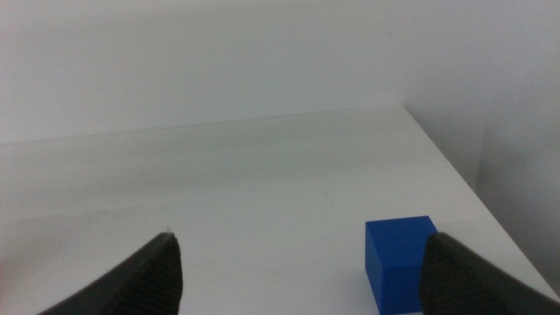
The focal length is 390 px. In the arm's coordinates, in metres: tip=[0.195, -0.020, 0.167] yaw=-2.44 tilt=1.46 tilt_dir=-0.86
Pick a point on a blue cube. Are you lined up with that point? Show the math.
Blue cube: pixel (401, 262)
Going straight down, the gripper lands: below the picture
Offset right in the picture ~ 0.066 m
Offset up in the picture ~ 0.117 m
Picture right, in the arm's axes = (cos(yaw), sin(yaw)) = (cos(-2.44), sin(-2.44)) = (-0.764, -0.645)
Picture up, in the arm's axes = (-sin(yaw), cos(yaw)) = (0.645, -0.764)
Move = offset right * picture right + offset up * picture up = 0.066 * (-0.764, -0.645) + 0.117 * (0.645, -0.764) = (0.025, -0.132) m
New position = tip + move = (0.195, -0.020) + (0.025, -0.132) = (0.220, -0.152) m
Distance to move = sqrt(0.025**2 + (-0.132)**2) = 0.134 m
Lined up (within 0.02 m)? 0.134 >= 0.02, so no
